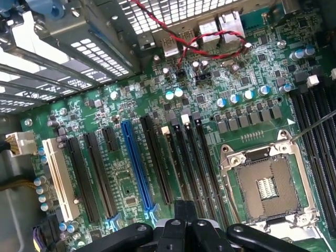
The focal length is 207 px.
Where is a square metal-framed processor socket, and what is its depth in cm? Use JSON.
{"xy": [267, 186], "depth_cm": 20.0}
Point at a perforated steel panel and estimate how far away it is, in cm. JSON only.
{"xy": [173, 12], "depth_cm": 15.4}
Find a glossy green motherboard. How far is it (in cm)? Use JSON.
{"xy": [126, 184], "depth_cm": 21.6}
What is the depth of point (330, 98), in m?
0.189
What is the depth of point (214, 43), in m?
0.186
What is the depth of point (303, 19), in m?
0.194
